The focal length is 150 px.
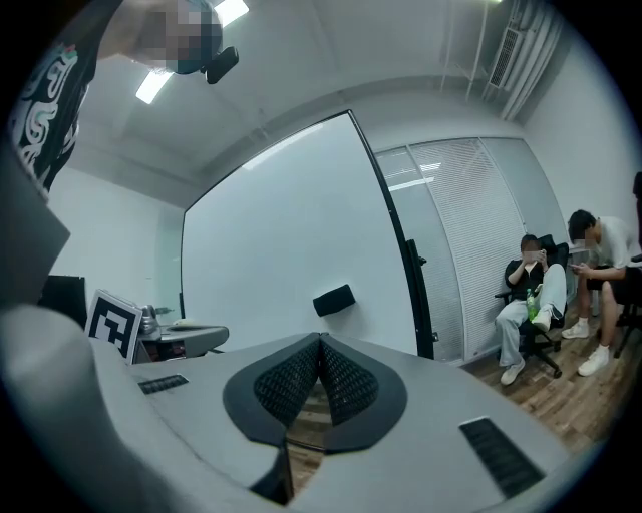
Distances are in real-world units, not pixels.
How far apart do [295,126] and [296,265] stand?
2.309 m

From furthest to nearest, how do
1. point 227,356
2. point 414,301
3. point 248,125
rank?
1. point 248,125
2. point 414,301
3. point 227,356

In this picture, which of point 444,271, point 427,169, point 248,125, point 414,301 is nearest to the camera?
point 414,301

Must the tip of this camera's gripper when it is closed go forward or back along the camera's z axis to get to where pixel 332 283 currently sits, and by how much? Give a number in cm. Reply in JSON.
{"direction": "forward", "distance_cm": 30.1}

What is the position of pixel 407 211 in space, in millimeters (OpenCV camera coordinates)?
(834, -418, 1311)

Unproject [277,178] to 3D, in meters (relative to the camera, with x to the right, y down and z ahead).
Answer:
(-0.166, -0.292, 0.531)

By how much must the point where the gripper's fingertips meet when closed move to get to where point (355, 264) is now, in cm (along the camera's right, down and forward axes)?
(9.8, -3.0, 28.6)

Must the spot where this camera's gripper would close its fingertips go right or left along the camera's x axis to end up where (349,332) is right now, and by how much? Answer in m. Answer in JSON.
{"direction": "right", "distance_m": 0.083}

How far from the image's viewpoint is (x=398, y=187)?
4.474 feet

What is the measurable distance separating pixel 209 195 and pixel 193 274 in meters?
0.452

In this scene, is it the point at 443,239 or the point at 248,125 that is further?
the point at 248,125

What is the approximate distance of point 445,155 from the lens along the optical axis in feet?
3.979

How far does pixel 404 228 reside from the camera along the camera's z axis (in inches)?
51.34

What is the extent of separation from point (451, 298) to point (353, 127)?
59.35 inches

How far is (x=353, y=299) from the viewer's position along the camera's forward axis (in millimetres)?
359

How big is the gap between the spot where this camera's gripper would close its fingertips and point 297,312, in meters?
0.355

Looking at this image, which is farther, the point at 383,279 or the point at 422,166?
the point at 422,166

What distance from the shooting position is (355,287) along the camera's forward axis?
0.385m

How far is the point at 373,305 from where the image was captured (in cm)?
36.3

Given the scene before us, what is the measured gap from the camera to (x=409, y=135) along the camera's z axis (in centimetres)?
135.0

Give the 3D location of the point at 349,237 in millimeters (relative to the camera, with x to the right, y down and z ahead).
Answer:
(78, -47, 406)

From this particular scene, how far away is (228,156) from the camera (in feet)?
6.738

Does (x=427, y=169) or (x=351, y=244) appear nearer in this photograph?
(x=351, y=244)

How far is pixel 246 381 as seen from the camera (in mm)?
47

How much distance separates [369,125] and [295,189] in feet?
6.144

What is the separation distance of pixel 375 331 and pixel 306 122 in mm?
2502

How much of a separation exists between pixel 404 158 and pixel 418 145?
281 millimetres
